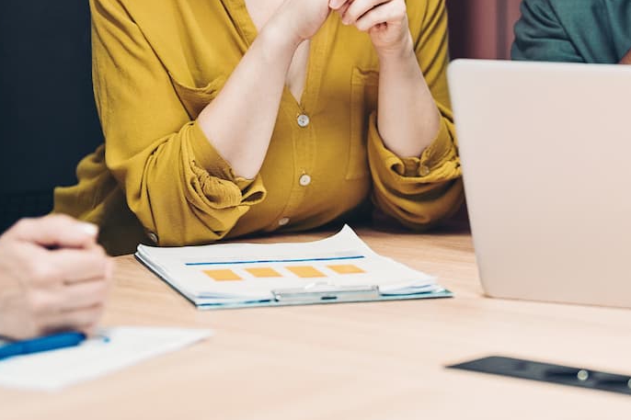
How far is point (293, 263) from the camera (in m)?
1.832
